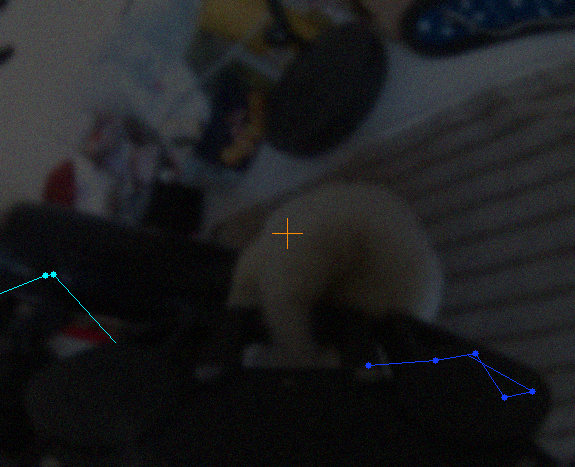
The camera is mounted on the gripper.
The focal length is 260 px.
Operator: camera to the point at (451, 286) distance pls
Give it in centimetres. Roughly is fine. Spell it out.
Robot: Twelve centimetres.
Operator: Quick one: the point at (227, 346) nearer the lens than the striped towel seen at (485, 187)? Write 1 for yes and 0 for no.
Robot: 1
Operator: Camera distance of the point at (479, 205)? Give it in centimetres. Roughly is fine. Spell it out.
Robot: Eleven centimetres.
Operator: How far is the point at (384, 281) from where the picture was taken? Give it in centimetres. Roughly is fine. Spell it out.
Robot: Ten centimetres.
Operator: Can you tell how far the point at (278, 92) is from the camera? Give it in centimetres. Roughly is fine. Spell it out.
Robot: Twenty-eight centimetres.
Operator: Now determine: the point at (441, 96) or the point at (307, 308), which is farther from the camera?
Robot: The point at (441, 96).
